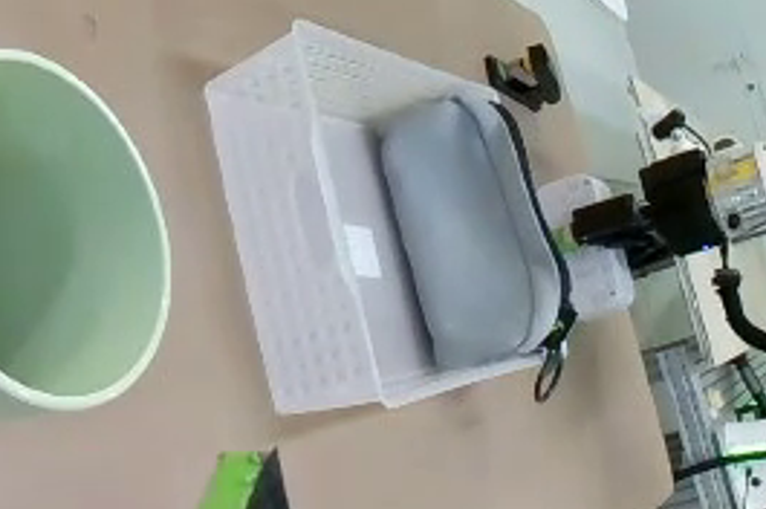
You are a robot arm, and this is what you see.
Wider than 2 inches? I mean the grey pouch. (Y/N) Y
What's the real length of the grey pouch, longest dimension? About 7.1 inches
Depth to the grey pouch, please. About 26.9 inches
